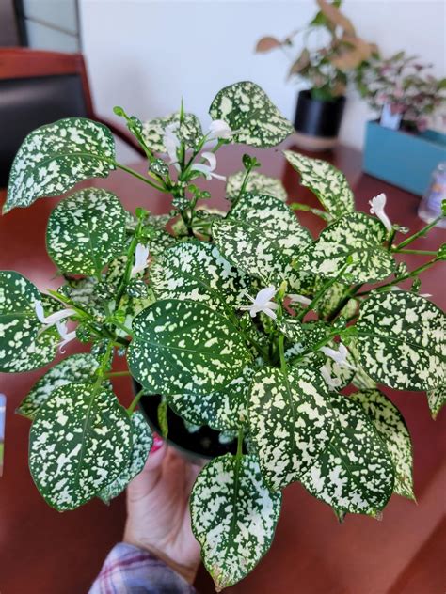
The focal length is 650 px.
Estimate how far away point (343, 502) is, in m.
0.42
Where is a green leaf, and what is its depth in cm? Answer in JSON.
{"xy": [232, 517], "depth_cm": 43.9}
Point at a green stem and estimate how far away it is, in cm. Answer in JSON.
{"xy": [419, 233], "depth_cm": 45.1}
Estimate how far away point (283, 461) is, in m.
0.38
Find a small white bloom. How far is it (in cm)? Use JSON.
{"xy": [51, 317], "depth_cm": 41.4}
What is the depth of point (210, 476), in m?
0.45
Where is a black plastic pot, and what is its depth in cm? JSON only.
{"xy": [183, 436], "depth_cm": 54.3}
